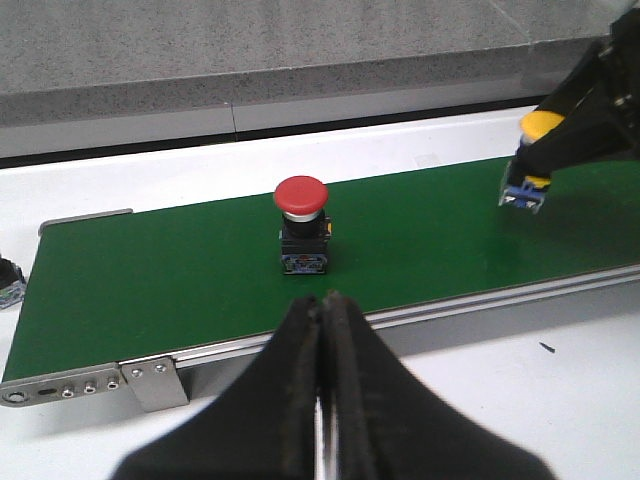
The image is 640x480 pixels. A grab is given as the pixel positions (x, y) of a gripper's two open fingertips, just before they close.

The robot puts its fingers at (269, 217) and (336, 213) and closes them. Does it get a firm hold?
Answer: Yes

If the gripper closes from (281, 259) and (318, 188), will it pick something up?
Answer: Yes

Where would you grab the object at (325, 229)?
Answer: [[262, 223], [342, 218]]

